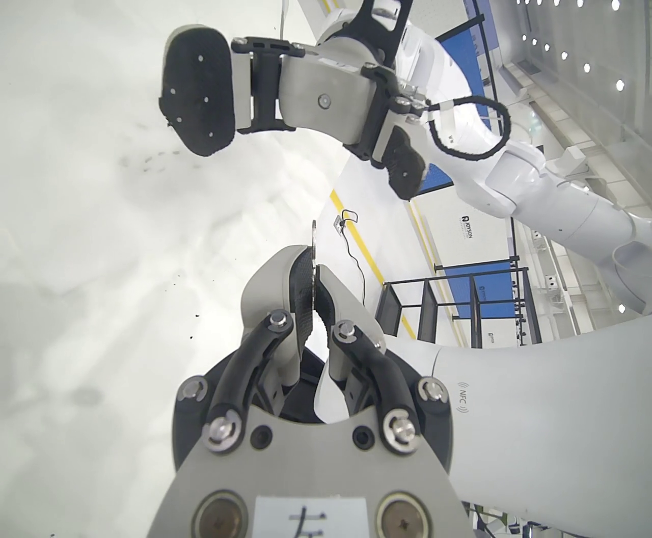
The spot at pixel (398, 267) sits 2.998 meters from the camera.
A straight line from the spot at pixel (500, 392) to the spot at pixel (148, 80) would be 0.520 meters long.
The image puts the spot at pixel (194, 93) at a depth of 0.113 meters.
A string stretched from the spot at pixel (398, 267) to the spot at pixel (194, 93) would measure 3.074 meters.
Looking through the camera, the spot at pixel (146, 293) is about 0.208 meters away.
